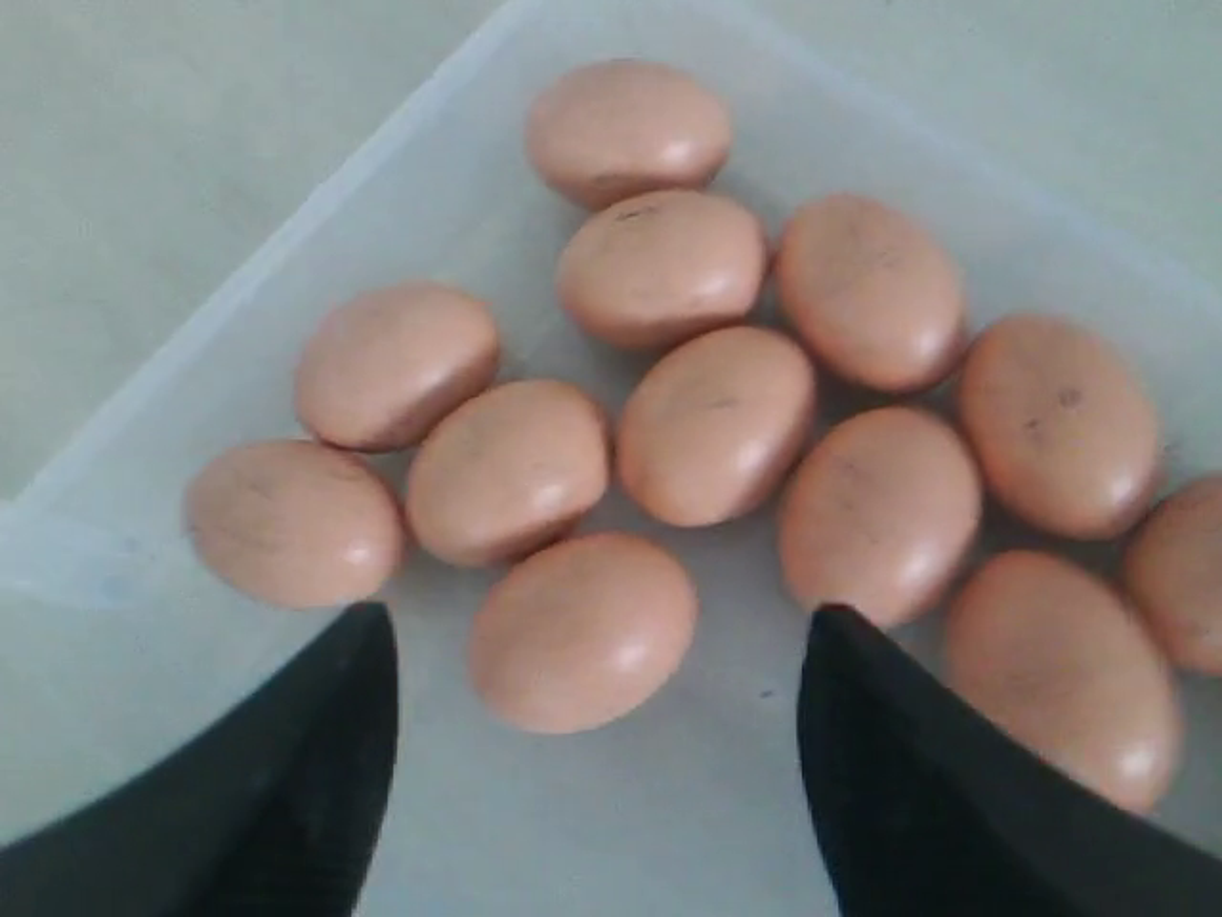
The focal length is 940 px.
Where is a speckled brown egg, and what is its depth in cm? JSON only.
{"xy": [294, 524], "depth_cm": 22.8}
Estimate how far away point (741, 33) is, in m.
0.306
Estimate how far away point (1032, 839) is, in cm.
7.0
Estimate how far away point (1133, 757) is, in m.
0.185
